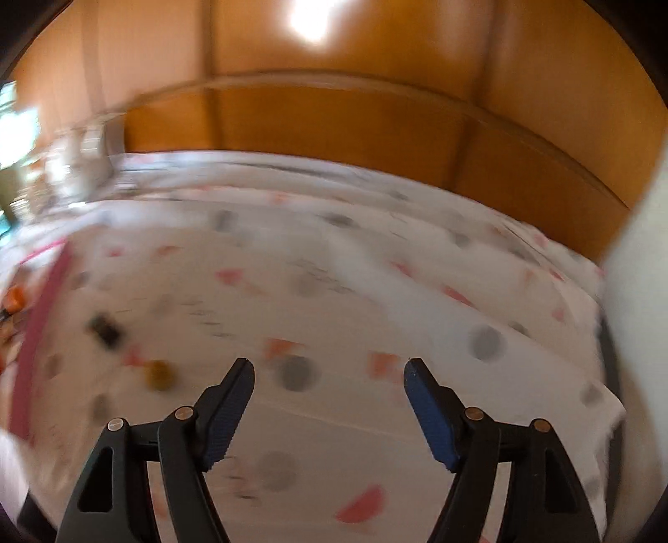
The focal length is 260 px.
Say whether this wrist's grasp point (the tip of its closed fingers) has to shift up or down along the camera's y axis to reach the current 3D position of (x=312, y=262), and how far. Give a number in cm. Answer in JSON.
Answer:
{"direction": "up", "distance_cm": 6.7}

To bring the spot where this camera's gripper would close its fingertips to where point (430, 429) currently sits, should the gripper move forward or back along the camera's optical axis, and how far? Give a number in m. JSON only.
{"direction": "back", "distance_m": 0.051}

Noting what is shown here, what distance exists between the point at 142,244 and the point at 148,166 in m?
0.260

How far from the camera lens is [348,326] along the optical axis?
22.3 centimetres

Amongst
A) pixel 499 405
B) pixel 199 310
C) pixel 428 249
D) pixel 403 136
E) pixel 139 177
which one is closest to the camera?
pixel 499 405

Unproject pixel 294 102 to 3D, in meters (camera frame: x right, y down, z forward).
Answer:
(-0.049, -0.268, 0.289)

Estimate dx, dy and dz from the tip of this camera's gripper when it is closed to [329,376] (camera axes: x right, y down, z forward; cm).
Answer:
(-0.1, 3.0, 6.5)

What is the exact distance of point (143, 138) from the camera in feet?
1.189

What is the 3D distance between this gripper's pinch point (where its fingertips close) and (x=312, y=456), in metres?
0.085

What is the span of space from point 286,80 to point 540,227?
453mm

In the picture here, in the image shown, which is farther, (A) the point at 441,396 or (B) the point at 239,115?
(B) the point at 239,115

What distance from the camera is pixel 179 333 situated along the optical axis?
0.664 ft

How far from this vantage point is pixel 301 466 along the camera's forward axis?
0.149 meters

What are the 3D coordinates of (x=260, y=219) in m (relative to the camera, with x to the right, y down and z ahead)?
(-0.079, -0.084, 0.284)

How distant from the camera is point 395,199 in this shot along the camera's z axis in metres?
0.325

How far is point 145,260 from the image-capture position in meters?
0.249

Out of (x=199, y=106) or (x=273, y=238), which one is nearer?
(x=273, y=238)

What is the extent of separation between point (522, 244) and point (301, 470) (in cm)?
37.4

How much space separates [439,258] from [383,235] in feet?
0.218

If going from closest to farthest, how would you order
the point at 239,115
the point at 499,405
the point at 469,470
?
1. the point at 469,470
2. the point at 499,405
3. the point at 239,115

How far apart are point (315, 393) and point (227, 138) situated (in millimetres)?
409

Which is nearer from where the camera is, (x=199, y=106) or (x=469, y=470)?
(x=469, y=470)

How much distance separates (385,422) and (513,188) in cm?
36.3

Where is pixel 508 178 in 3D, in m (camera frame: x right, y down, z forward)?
(0.263, -0.166, 0.279)

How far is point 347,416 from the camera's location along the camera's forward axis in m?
0.175

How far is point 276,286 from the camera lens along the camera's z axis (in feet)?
0.797

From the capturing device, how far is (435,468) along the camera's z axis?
148 mm
